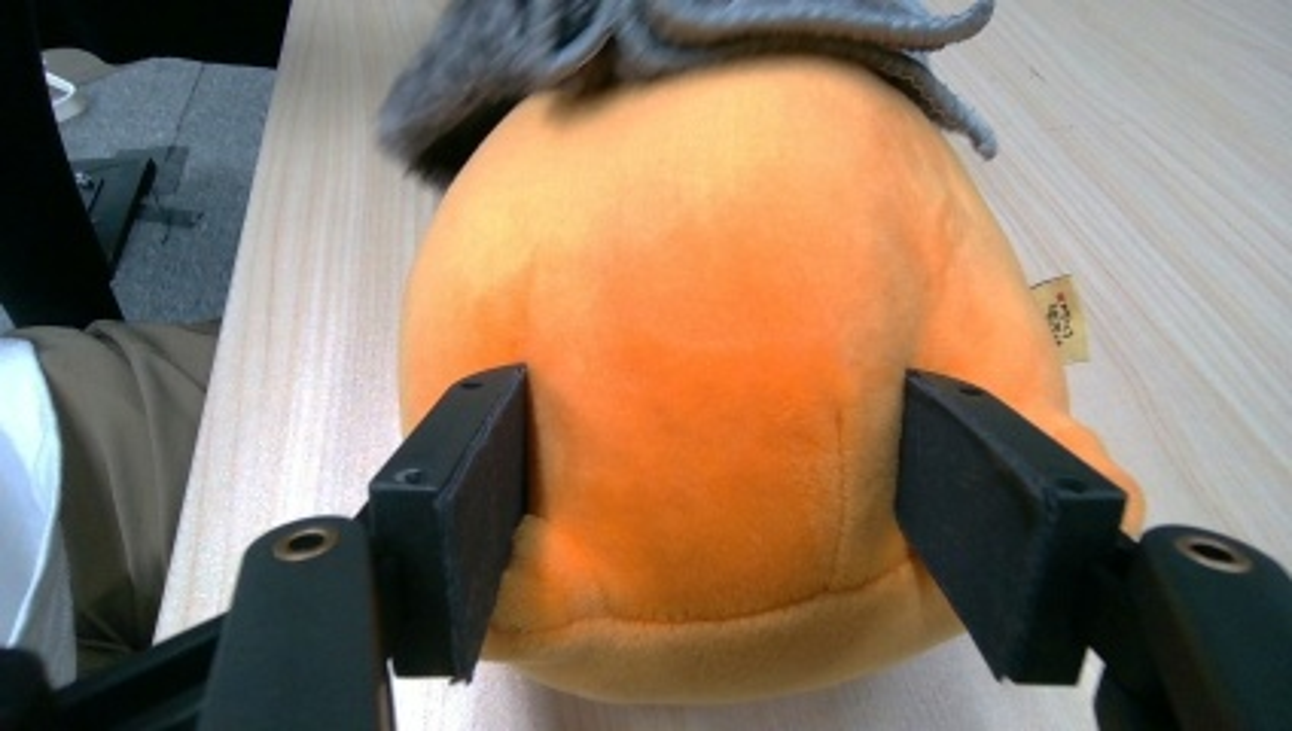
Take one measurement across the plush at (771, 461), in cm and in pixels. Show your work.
True size ≈ 8.9 cm
Opposite edges: (747, 52), (786, 693)
Apparent size = √((786 - 747)² + (693 - 52)²) = 642 px
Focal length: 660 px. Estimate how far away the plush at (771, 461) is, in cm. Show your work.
Depth = focal length × true size / apparent size = 660 × 8.9 / 642 = 9.1 cm
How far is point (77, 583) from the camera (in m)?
0.229
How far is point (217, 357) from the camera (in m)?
0.184
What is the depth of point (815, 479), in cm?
8.4
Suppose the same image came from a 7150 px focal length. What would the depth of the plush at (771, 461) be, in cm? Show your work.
Depth = focal length × true size / apparent size = 7150 × 8.9 / 642 = 99.1 cm
